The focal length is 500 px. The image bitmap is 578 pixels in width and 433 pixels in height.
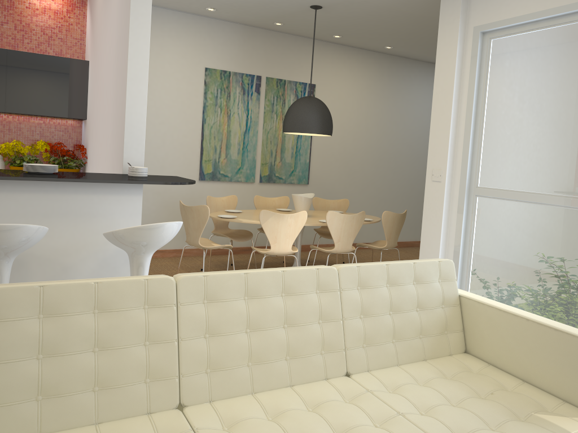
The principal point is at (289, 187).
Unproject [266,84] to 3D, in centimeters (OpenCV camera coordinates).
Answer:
(-32, -145, 707)

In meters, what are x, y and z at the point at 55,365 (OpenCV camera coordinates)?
(-0.81, 0.62, 1.73)

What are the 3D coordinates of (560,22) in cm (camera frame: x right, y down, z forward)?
(209, -127, 385)

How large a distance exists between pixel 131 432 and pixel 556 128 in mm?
3624

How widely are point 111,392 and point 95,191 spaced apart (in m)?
1.63

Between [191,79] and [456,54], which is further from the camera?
[191,79]

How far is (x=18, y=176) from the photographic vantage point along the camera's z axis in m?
2.90

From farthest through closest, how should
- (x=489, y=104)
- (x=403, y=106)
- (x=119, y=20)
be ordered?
(x=403, y=106), (x=489, y=104), (x=119, y=20)

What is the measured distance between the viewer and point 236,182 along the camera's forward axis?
6992mm

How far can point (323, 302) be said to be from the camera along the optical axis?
2301 millimetres

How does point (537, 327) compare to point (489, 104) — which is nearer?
point (537, 327)

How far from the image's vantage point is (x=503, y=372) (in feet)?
8.02

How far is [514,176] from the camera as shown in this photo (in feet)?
13.7

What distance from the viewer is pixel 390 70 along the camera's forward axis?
8.16 meters

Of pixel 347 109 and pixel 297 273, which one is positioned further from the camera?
pixel 347 109

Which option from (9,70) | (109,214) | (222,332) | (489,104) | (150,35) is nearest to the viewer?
(222,332)

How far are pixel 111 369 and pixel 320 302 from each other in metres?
0.94

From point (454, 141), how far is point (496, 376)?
8.69 ft

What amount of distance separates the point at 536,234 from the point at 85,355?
11.5ft

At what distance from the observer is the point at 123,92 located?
386cm

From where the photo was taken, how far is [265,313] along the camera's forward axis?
214cm

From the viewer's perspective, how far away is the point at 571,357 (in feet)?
7.15

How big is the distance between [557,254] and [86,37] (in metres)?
5.38
